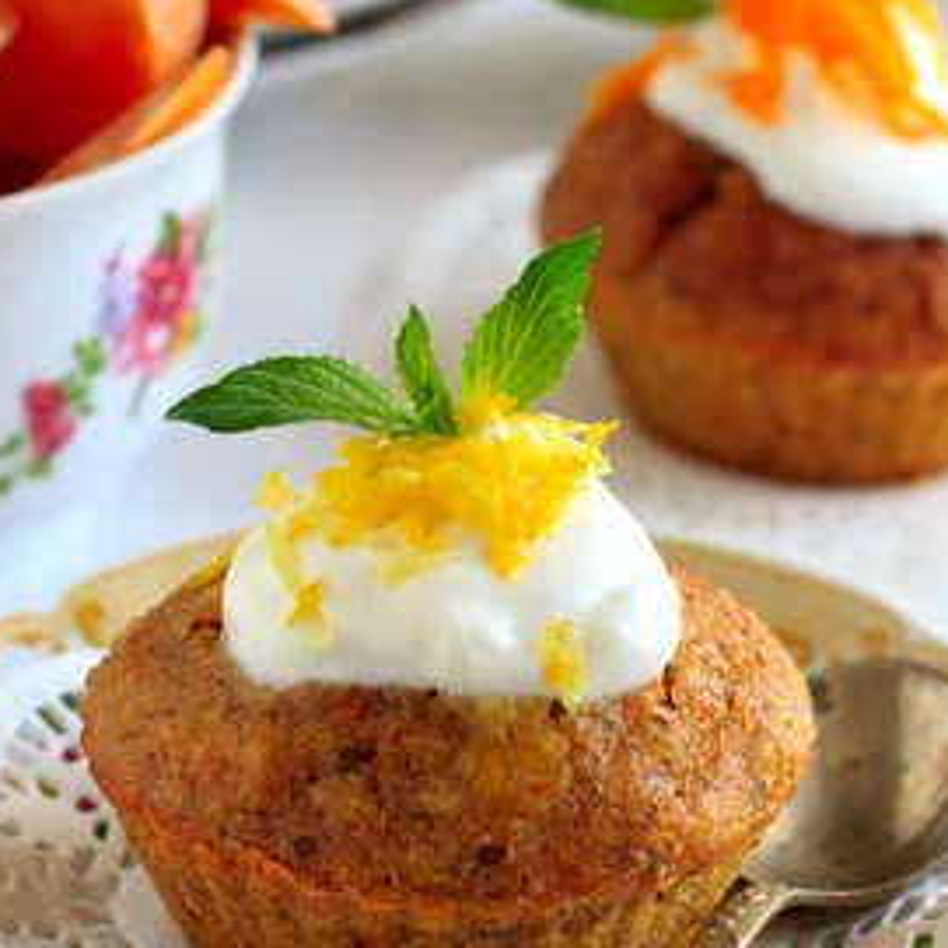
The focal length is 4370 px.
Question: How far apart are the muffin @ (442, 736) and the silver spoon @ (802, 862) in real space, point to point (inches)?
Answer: 2.2

